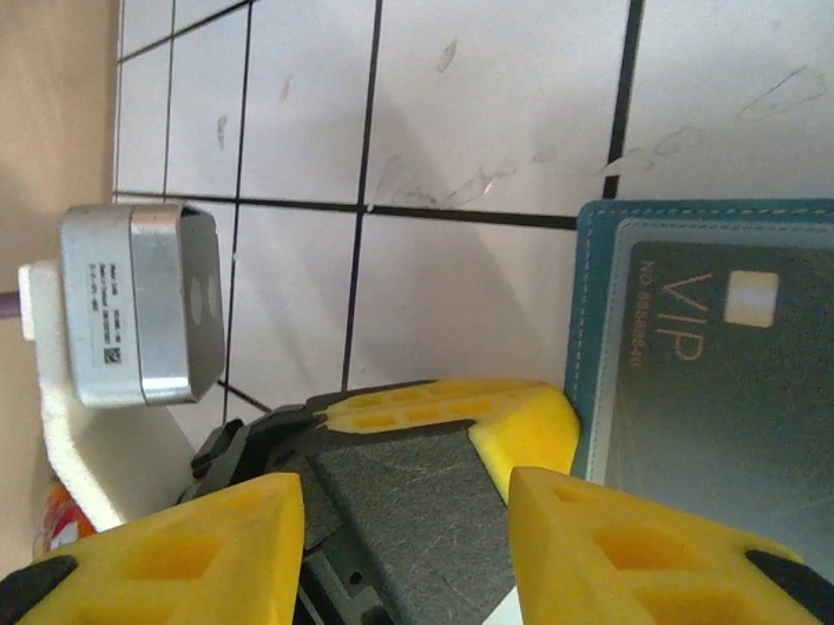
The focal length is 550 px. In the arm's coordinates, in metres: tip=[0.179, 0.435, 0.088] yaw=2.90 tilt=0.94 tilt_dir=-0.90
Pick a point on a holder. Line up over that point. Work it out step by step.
Holder: pixel (592, 307)
Spot straight below the gripper: (596, 439)
Gap right in the picture ≈ 0.000 m
Gap up in the picture ≈ 0.034 m
Picture right, in the arm's axes = (cos(yaw), sin(yaw)) = (cos(2.90), sin(2.90)) = (-0.971, 0.239)
Picture up, in the arm's axes = (-sin(yaw), cos(yaw)) = (-0.239, -0.971)
Move = gap right * picture right + gap up * picture up = 0.000 * (-0.971, 0.239) + 0.034 * (-0.239, -0.971) = (-0.008, -0.033) m
Target = tip + move = (0.179, 0.435) + (-0.008, -0.033) = (0.171, 0.402) m
Length of the move = sqrt((-0.008)^2 + (-0.033)^2) = 0.034 m
Lined up before the move (within 0.02 m)? 0.034 >= 0.02, so no
